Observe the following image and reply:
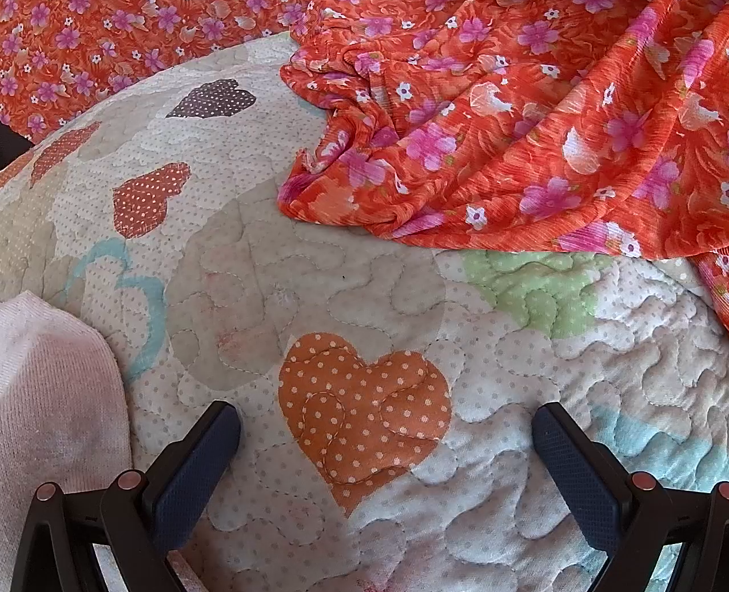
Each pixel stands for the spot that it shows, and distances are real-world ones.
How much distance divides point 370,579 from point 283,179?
179 mm

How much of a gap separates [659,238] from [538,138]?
7.4 cm

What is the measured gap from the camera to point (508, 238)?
13.0cm

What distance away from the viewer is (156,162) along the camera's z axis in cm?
18.9

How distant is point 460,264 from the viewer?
0.139 metres

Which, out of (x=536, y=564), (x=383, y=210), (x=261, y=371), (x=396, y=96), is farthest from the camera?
(x=396, y=96)

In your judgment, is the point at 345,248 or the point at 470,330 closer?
the point at 470,330

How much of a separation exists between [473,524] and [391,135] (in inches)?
7.21

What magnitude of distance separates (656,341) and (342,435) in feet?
0.428

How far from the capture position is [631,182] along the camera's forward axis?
11.2 centimetres

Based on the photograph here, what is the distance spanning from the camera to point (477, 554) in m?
0.077

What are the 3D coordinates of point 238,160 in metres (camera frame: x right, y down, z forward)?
(-0.075, -0.079, 0.186)

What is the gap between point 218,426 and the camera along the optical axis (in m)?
0.091

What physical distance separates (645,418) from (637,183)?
97 mm

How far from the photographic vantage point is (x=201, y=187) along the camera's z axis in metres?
0.174

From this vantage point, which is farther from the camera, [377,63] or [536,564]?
[377,63]

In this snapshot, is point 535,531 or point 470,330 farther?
point 470,330

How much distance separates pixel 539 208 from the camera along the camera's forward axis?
138mm

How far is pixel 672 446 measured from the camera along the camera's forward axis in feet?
0.268

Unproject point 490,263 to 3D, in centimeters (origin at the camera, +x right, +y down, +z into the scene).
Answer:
(5.2, -1.4, 13.9)

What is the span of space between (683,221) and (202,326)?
21.4cm

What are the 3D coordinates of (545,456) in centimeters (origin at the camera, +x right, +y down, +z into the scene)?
(5.4, 4.9, 8.8)

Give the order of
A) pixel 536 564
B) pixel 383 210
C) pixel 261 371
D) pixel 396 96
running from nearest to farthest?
pixel 536 564, pixel 261 371, pixel 383 210, pixel 396 96
